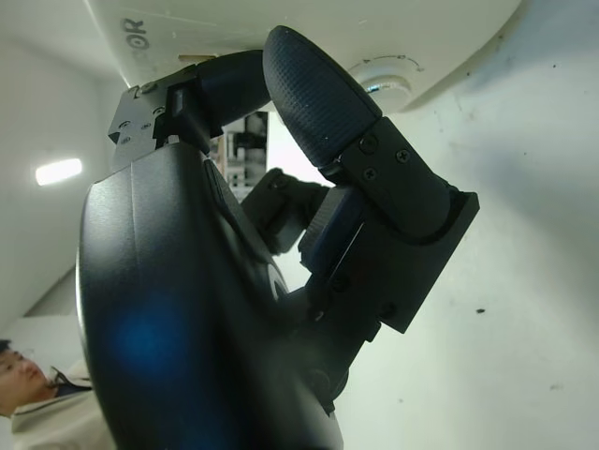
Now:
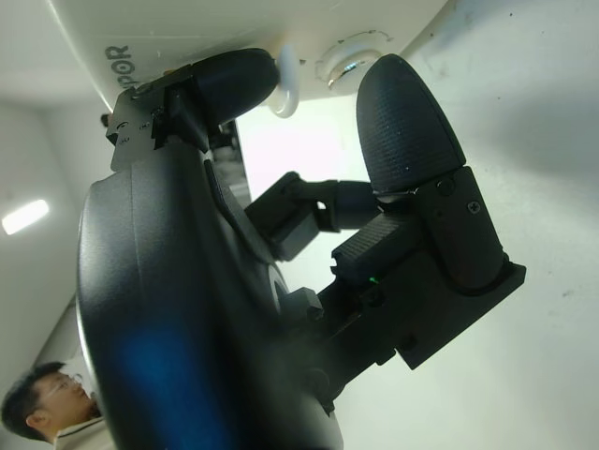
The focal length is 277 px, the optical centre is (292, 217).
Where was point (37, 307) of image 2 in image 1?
[47, 258]
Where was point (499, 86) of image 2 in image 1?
[526, 140]
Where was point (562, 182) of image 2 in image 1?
[574, 258]
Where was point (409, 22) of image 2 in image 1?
[443, 54]
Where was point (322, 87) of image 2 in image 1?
hidden
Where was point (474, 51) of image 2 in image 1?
[508, 98]
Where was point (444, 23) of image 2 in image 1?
[482, 64]
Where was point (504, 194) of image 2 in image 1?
[509, 256]
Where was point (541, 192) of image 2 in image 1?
[549, 264]
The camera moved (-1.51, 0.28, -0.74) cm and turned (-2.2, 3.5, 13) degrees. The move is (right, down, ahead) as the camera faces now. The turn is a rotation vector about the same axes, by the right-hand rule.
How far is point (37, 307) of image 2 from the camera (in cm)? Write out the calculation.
Match in image 1: (47, 258)
Lens distortion: small
Corrected for the turn = (47, 258) rotated by (2.2, -3.5, -13) degrees = (33, 308)
Parallax in x = 33 − 37 = -4 px, too small to triangulate
Depth ≈ 273.0 cm
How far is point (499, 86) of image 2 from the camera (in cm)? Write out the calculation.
Match in image 1: (526, 140)
Lens distortion: small
Corrected for the turn = (526, 140) rotated by (2.2, -3.5, -13) degrees = (478, 85)
Parallax in x = 478 − 499 = -21 px
Pixels from centre = 478 − 292 = 186 px
Depth = (focal length × move right − pixels from centre × move ahead) / parallax = (277 × (-1.51) − 186 × (-0.74)) / (-21) = (-418.27 − (-137.64)) / (-21) = -280.63 / (-21) = 13.4 cm
